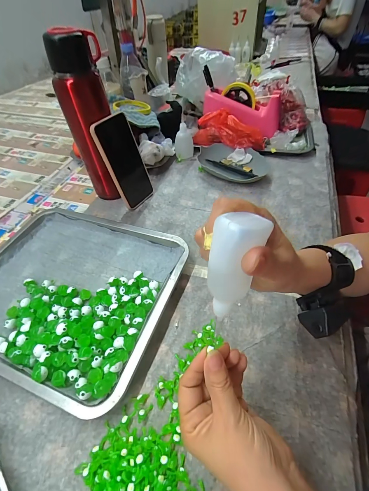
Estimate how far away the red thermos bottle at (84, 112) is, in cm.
43.8
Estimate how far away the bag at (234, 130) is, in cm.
57.5
